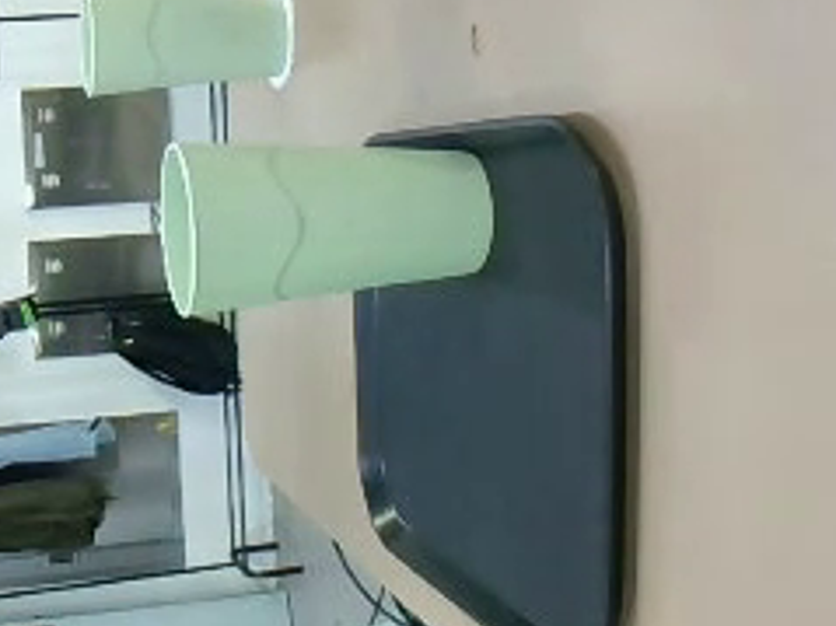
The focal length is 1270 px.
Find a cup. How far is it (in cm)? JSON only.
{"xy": [267, 222], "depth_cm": 58.8}
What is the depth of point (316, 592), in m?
4.331
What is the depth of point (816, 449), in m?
0.405
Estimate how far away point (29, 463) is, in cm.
426.0
